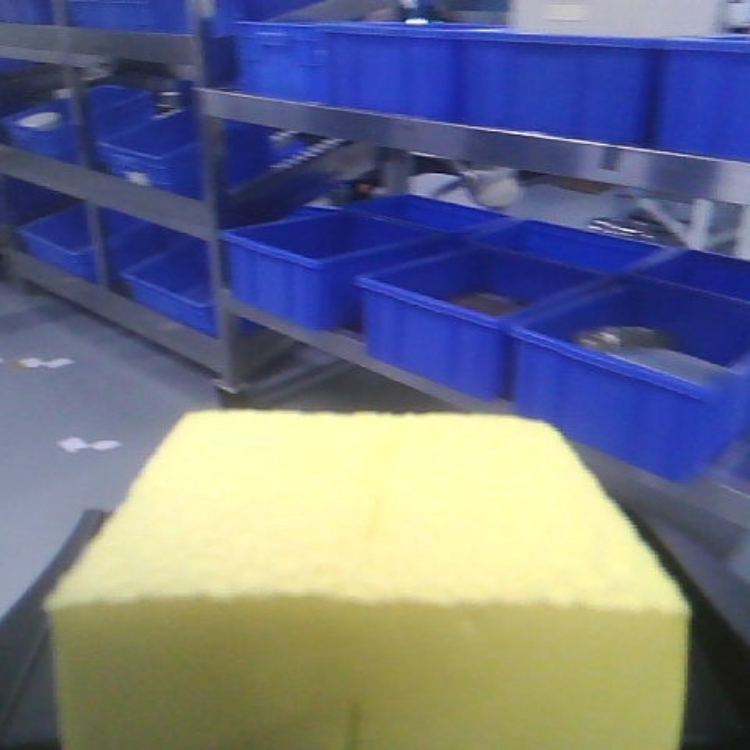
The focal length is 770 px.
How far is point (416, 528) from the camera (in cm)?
8.3
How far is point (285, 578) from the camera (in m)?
0.074
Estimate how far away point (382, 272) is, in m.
1.606
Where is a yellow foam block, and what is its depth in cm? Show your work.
Position in the image: (363, 533)
Opposite edges: (61, 580), (674, 580)
Size in the image = 674 - 61 = 613 px
Physical size ≈ 6.1 cm
Depth = focal length × physical size / size in the image = 770 × 6.1 / 613 = 7.7 cm
